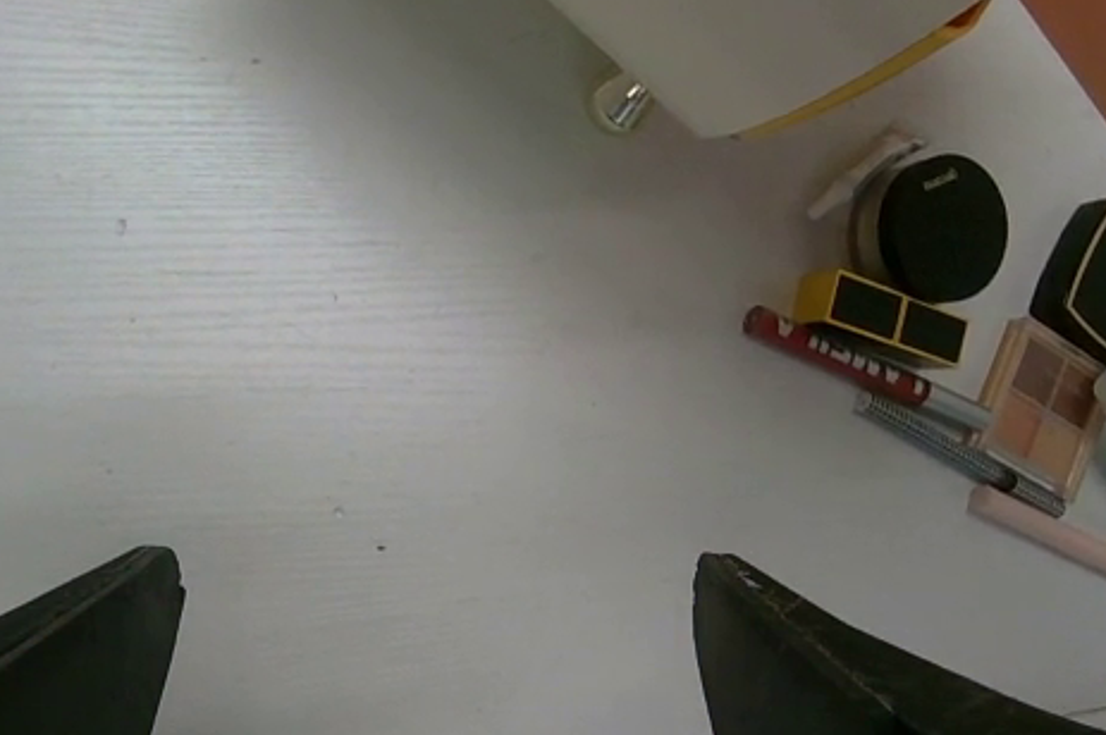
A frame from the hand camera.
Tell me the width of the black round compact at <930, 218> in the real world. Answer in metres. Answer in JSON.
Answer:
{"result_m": 0.068}
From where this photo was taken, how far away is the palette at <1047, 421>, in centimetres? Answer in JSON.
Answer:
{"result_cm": 44.2}
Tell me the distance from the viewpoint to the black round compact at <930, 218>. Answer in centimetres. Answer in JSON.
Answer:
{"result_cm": 38.9}
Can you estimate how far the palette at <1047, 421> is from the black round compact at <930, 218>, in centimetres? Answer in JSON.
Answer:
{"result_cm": 12.8}
